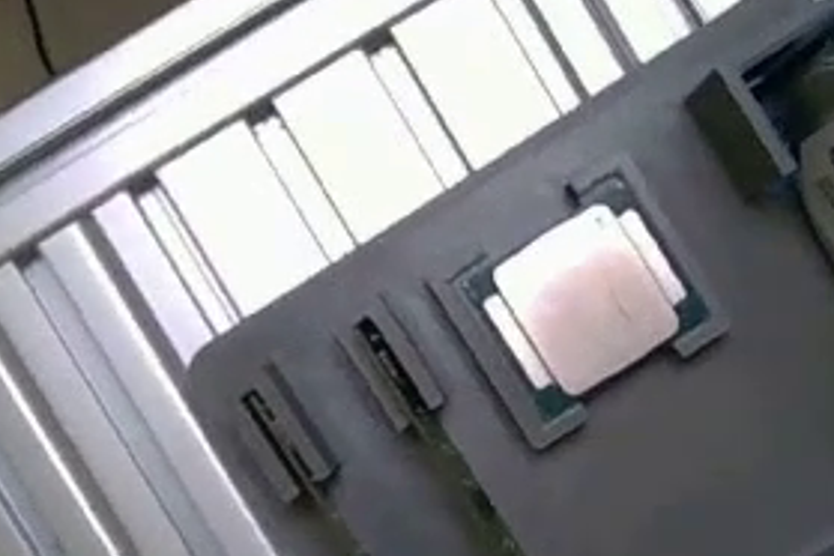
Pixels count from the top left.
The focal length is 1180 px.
Q1. How wide is the processor chip at (587, 297) where the fingers would close on it? (in cm) Answer in a sentence.
A1. The estimated width of the processor chip at (587, 297) is 4.9cm.

